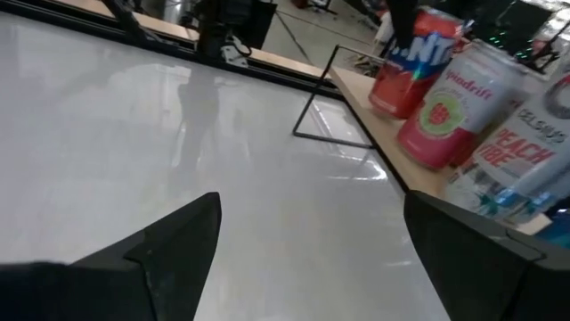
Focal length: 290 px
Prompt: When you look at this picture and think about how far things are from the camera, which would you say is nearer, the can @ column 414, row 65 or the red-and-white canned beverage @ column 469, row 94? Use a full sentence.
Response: In this photo, of the can @ column 414, row 65 and the red-and-white canned beverage @ column 469, row 94, the one closer to the camera is the red-and-white canned beverage.

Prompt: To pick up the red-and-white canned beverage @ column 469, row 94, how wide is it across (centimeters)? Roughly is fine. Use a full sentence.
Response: In reality, the red-and-white canned beverage @ column 469, row 94 is 6 cm wide.

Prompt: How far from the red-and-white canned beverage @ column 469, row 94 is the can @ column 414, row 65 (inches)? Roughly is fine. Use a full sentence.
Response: The segment joining the can @ column 414, row 65 and the red-and-white canned beverage @ column 469, row 94 has a length of 3 in.

